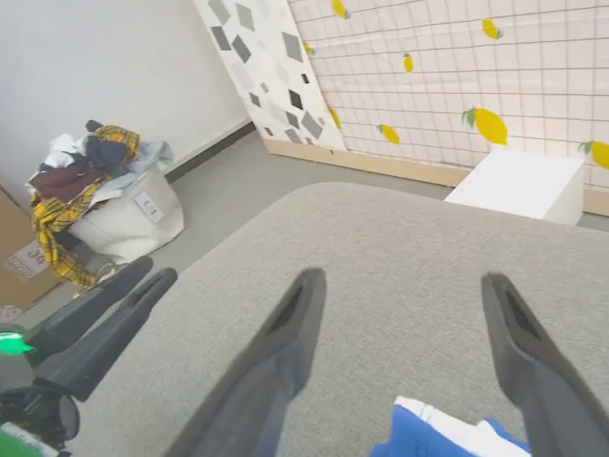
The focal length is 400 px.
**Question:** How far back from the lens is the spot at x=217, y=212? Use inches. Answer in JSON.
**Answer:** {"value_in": 64.0}

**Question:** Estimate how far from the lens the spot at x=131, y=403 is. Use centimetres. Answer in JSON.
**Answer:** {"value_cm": 42.6}

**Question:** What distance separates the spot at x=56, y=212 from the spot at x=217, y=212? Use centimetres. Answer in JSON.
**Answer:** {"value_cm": 49.0}

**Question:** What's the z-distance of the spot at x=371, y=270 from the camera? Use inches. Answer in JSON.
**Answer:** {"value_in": 16.3}

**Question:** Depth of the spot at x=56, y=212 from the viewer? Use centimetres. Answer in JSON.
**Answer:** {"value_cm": 137.2}

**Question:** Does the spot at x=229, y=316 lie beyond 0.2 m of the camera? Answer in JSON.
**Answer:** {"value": true}

